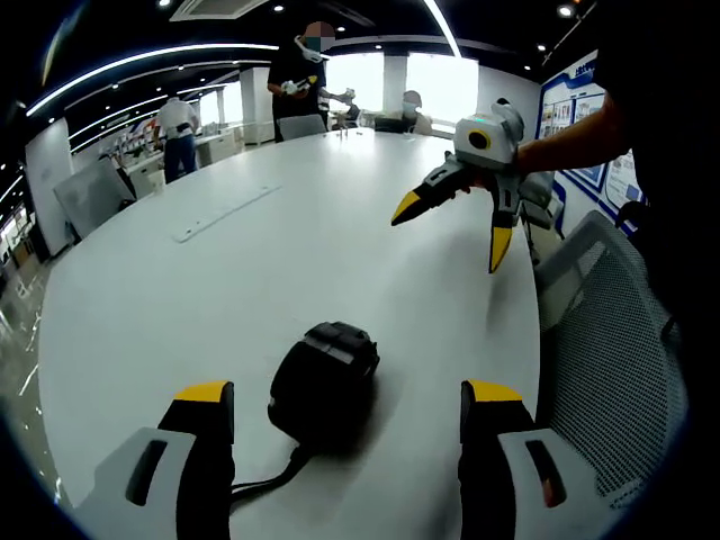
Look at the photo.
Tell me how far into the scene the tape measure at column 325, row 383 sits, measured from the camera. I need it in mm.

Maybe 117mm.

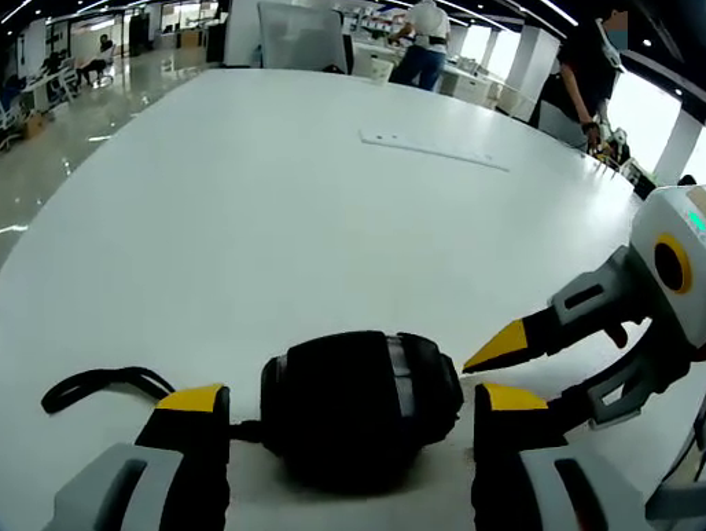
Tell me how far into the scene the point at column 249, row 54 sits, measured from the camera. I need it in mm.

Maybe 3406mm.

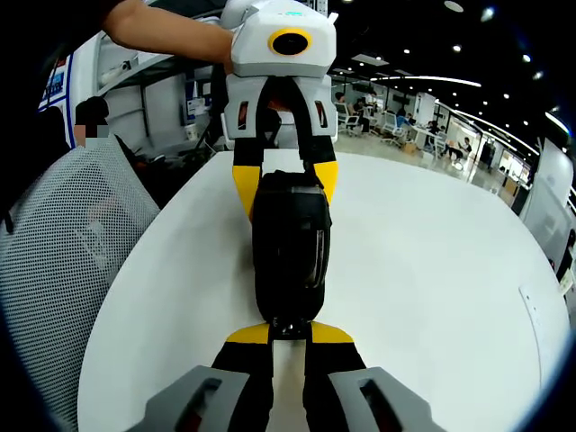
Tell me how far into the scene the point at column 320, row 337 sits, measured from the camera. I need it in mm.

Maybe 83mm.

